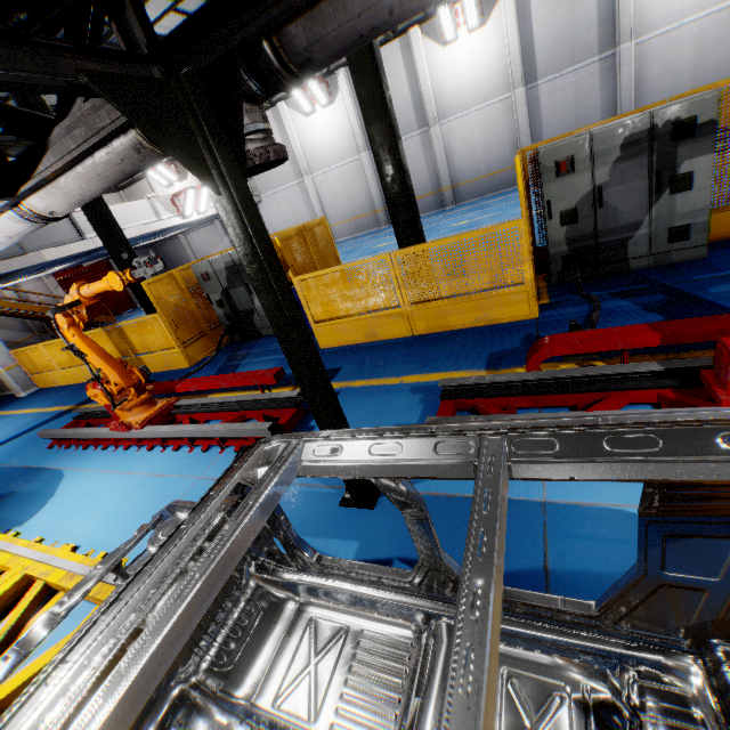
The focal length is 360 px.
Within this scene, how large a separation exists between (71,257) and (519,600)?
21.9m

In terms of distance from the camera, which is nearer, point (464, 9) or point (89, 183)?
point (89, 183)

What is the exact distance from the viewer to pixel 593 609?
1623 millimetres

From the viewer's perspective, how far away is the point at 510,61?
52.9 ft

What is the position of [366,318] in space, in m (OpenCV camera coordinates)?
(0.03, -0.85, 6.69)

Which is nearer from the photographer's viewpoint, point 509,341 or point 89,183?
point 89,183

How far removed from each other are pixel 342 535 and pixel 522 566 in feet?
4.77

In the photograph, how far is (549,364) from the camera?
4422mm

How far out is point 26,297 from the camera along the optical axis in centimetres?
2234

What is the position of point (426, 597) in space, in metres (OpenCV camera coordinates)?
(0.34, 1.28, 2.02)

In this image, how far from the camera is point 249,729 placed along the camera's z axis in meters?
1.79

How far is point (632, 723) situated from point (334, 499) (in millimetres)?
2534

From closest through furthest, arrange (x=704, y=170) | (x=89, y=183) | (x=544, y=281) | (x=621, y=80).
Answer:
(x=89, y=183) < (x=704, y=170) < (x=544, y=281) < (x=621, y=80)

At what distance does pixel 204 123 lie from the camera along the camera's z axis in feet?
7.01

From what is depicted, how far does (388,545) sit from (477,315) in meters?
4.07

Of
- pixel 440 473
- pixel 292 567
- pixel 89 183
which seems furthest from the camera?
pixel 89 183

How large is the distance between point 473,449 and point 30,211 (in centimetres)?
460

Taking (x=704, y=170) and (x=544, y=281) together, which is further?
(x=544, y=281)

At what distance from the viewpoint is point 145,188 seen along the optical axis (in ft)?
88.9

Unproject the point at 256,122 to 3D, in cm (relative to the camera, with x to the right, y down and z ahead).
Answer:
(-72, -161, 242)

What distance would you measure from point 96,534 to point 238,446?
185 cm

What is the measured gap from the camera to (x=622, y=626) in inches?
61.8

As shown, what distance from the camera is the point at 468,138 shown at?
60.1ft
